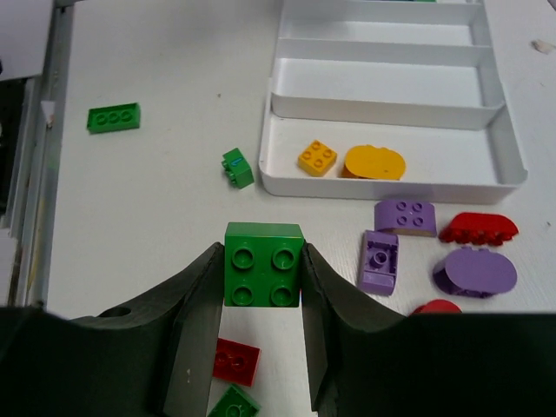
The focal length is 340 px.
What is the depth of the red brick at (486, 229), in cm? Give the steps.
Real span: about 6.6 cm
Endpoints: (445, 226), (518, 232)
Apparent span = sqrt((518 - 445)^2 + (232 - 226)^2) = 73 px
Depth = focal length * real span / apparent span = 340 * 6.6 / 73 = 30.7 cm
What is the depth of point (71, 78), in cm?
47.5
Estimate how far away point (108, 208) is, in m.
0.388
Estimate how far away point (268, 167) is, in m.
0.396
